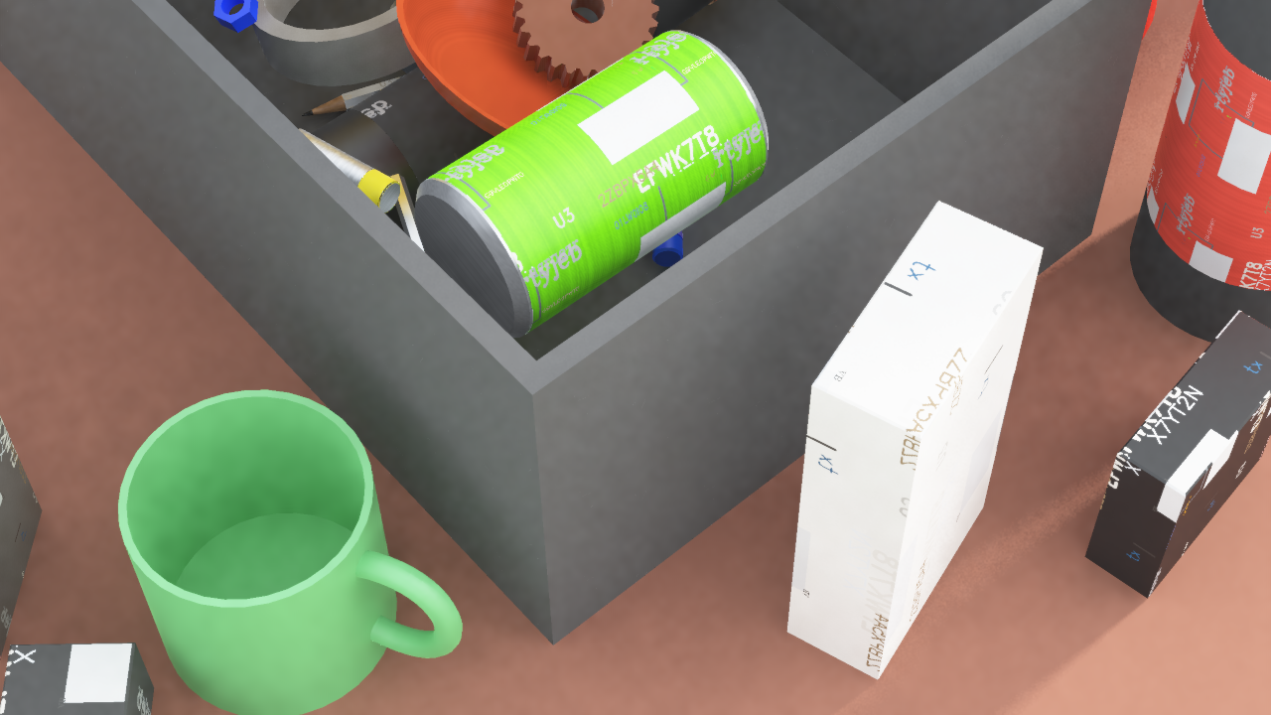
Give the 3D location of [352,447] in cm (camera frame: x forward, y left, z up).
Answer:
(79.6, 10.2, -3.2)

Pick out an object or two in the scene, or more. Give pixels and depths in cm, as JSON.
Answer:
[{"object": "can", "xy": [594, 180], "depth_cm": 78.3}]

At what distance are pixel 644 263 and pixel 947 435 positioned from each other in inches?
9.43

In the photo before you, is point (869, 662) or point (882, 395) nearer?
point (882, 395)

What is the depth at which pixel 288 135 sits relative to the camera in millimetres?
765

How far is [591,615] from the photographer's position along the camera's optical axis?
2.781 feet

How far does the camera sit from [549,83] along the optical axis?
91.9cm

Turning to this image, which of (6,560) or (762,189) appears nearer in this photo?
(6,560)

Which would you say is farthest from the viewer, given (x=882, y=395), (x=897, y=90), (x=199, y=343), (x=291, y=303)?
(x=897, y=90)

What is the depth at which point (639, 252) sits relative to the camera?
80.9 cm

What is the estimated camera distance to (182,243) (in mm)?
941

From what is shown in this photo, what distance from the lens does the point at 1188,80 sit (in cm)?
84.2

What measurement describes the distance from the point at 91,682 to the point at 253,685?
5.7 centimetres

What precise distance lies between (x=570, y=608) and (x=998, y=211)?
22.7 centimetres

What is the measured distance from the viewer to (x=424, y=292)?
2.390 feet

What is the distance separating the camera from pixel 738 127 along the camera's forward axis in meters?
0.81

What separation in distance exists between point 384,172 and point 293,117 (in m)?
0.11

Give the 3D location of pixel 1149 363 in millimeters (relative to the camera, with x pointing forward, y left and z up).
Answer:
(913, -212, -3)
